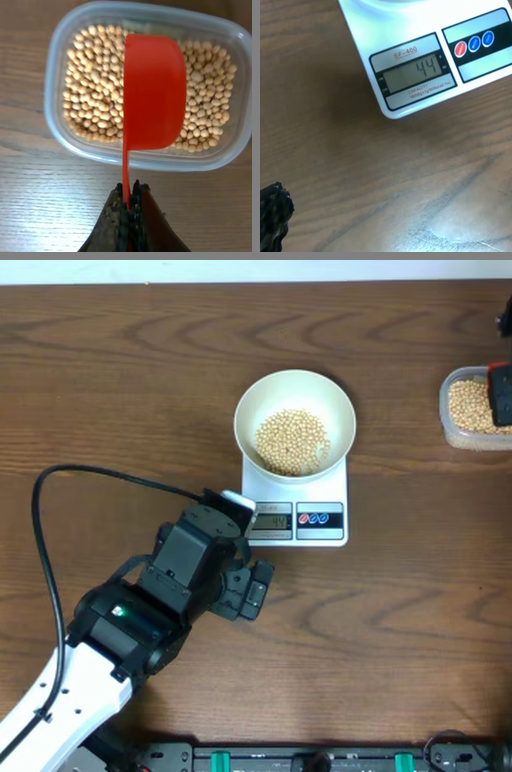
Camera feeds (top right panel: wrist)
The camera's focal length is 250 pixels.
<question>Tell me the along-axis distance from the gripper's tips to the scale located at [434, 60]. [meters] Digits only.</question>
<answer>0.157</answer>
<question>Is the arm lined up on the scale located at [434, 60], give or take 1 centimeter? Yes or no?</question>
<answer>No</answer>
